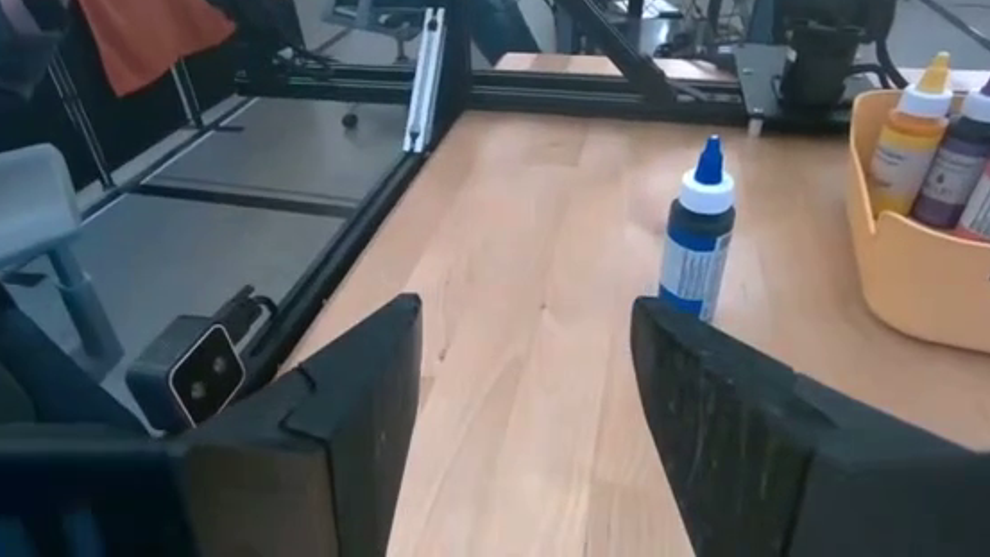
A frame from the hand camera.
Seen from the wrist camera, the blue food coloring bottle is offset from the fingertips by 112 millimetres to the right.
To center on the yellow-orange tray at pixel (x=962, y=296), the arm must translate right.
Looking down the gripper's axis, the fingertips are behind the yellow-orange tray by 180 millimetres.
